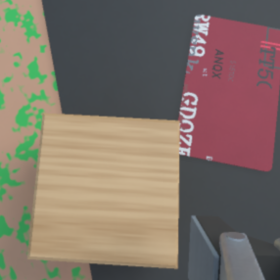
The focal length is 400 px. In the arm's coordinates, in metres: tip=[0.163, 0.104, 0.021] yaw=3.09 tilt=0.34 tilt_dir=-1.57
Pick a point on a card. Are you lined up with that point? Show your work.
Card: pixel (231, 93)
Where the gripper would land: (79, 235)
Error right in the image ≈ 0.079 m
Error up in the image ≈ 0.077 m
Image right, in the arm's axes = (cos(yaw), sin(yaw)) = (cos(3.09), sin(3.09)) = (-0.999, 0.052)
Image up, in the arm's axes = (-sin(yaw), cos(yaw)) = (-0.052, -0.999)
Move = error right × image right + error up × image up = 0.079 × (-0.999, 0.052) + 0.077 × (-0.052, -0.999) = (-0.083, -0.073) m
New position = tip + move = (0.163, 0.104) + (-0.083, -0.073) = (0.080, 0.031) m
Distance to move = √((-0.083)² + (-0.073)²) = 0.111 m
Lined up (within 0.02 m)? 0.111 ≥ 0.02, so no
